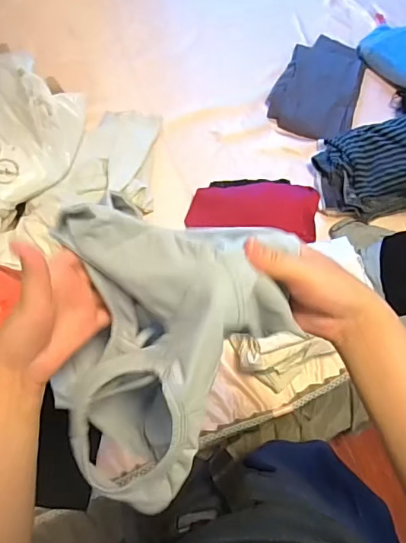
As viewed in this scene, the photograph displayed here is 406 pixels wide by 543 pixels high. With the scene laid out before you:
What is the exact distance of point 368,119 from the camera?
3.835 ft

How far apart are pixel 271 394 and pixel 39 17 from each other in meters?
1.112

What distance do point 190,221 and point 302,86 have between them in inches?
17.27

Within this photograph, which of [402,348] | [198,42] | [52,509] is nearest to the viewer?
[402,348]

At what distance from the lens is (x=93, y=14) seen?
50.38 inches

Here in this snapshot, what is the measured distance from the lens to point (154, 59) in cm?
125.4

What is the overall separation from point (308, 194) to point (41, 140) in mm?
579

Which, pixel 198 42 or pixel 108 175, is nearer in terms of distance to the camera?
pixel 108 175

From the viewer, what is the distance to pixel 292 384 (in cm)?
98.7

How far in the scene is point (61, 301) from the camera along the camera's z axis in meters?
0.418

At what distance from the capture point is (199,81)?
1.229 m

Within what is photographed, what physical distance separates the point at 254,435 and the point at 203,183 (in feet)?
1.924

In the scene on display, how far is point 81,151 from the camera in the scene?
108.7cm

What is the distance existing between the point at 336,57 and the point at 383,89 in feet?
0.465

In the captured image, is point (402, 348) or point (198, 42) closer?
point (402, 348)

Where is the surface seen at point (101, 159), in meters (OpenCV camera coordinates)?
(-0.226, -0.248, 1.086)

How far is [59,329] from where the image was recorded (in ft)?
1.376

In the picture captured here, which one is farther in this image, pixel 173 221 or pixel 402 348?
pixel 173 221

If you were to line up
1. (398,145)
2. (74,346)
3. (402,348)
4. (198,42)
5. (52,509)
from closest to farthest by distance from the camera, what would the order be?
(402,348)
(74,346)
(52,509)
(398,145)
(198,42)

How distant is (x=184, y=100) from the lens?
3.970 feet

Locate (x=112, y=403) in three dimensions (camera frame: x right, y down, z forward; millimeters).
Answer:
(-98, 144, 509)

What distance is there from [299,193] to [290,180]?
11.7 centimetres

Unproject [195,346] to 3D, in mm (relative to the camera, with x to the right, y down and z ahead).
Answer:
(-6, 57, 353)
